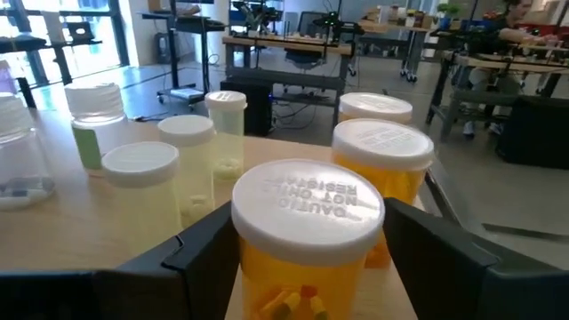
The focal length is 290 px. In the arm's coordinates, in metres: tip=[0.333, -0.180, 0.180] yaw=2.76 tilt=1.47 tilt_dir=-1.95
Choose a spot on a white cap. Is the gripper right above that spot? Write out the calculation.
White cap: pixel (307, 213)
Going straight down, the gripper lands at: (318, 209)
Offset right in the image: about -0.007 m
Offset up in the image: about -0.025 m
Image right, in the arm's axes = (cos(yaw), sin(yaw)) = (cos(2.76), sin(2.76)) = (-0.928, 0.372)
Image up, in the arm's axes = (-sin(yaw), cos(yaw)) = (-0.372, -0.928)
Move = offset right * image right + offset up * image up = -0.007 * (-0.928, 0.372) + (-0.025) * (-0.372, -0.928) = (0.016, 0.021) m
Target = tip + move = (0.333, -0.180) + (0.016, 0.021) = (0.349, -0.159) m
Distance to move = sqrt(0.016^2 + 0.021^2) = 0.026 m
Lined up (within 0.02 m)? 0.026 >= 0.02, so no
